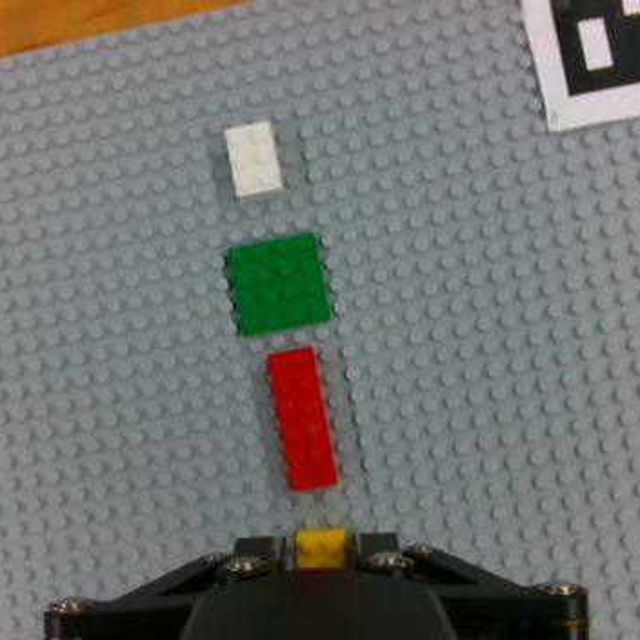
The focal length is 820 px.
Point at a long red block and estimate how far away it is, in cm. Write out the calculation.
Position in the image: (291, 364)
Opposite edges: (289, 352), (314, 487)
Apparent span = sqrt((314 - 289)^2 + (487 - 352)^2) = 137 px
Actual span ≈ 4.6 cm
Depth = focal length * actual span / apparent span = 820 * 4.6 / 137 = 27.5 cm
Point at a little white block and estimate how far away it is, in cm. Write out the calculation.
Position in the image: (255, 170)
Opposite edges: (246, 126), (260, 196)
Apparent span = sqrt((260 - 246)^2 + (196 - 126)^2) = 71 px
Actual span ≈ 2.4 cm
Depth = focal length * actual span / apparent span = 820 * 2.4 / 71 = 27.7 cm
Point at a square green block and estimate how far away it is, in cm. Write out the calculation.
Position in the image: (275, 266)
Opposite edges: (233, 293), (322, 276)
Apparent span = sqrt((322 - 233)^2 + (293 - 276)^2) = 91 px
Actual span ≈ 3.2 cm
Depth = focal length * actual span / apparent span = 820 * 3.2 / 91 = 28.8 cm
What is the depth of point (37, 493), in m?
0.29
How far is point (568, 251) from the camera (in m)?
0.28
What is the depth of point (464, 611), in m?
0.12
